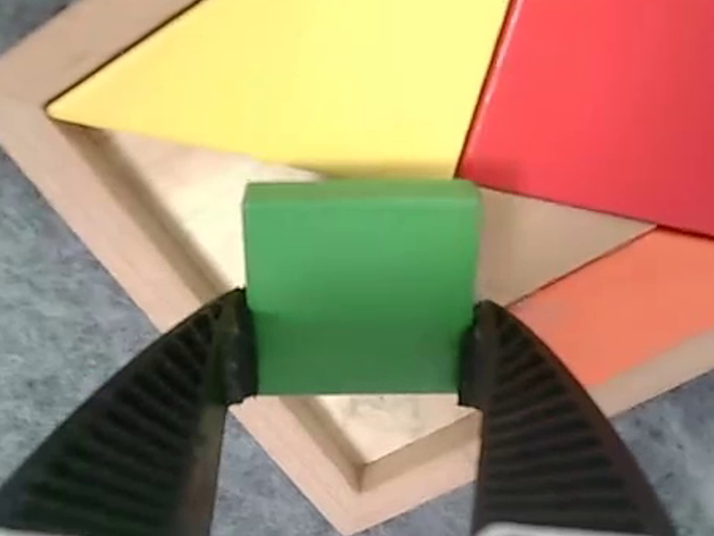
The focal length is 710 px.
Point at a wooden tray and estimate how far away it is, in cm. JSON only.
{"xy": [153, 205], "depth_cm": 13.0}
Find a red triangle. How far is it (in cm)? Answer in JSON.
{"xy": [621, 107], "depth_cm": 11.9}
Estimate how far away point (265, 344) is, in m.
0.12
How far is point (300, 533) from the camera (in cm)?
16.9
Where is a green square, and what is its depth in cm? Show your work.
Pixel: (360, 265)
Endpoints: (248, 287), (473, 287)
Span in the image = 473 - 248 = 225 px
Physical span: about 3.6 cm
Depth = focal length * physical span / span in the image = 710 * 3.6 / 225 = 11.4 cm
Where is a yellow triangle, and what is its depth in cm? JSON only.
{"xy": [335, 62], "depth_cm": 11.4}
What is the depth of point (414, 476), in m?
0.15
